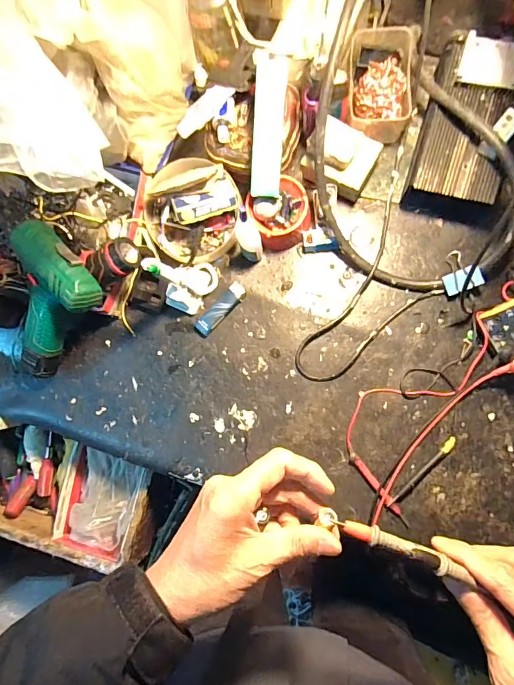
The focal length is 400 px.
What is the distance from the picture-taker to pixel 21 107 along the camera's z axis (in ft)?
1.137

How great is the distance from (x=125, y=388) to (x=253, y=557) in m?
0.348

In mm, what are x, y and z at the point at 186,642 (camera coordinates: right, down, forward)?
(-48, 206, 276)

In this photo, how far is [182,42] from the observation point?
493mm

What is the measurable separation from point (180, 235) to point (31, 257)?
18.8 cm

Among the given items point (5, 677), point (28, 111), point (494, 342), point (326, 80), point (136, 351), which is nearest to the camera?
point (5, 677)

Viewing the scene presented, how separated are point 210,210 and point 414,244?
10.69 inches

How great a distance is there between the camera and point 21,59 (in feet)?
1.167

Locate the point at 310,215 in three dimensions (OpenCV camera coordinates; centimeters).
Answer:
(7.1, -17.1, 54.0)

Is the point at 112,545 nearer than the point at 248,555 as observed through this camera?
No

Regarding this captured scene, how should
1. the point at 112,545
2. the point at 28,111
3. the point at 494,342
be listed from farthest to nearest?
1. the point at 112,545
2. the point at 494,342
3. the point at 28,111

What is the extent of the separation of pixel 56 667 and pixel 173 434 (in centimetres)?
31.0

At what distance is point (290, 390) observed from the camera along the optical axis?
533mm

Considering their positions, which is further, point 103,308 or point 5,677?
point 103,308

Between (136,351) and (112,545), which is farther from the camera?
(112,545)

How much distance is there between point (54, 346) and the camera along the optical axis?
1.704 feet

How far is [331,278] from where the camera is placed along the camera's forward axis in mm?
542

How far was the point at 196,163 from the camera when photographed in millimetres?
552

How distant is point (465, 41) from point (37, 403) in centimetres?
71.8

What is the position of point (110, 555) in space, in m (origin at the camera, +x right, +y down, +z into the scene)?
(-0.226, 0.329, 0.622)

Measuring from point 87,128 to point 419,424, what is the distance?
48.9cm

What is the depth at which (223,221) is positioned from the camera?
55.1cm

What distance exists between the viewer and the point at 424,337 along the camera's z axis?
1.713 feet
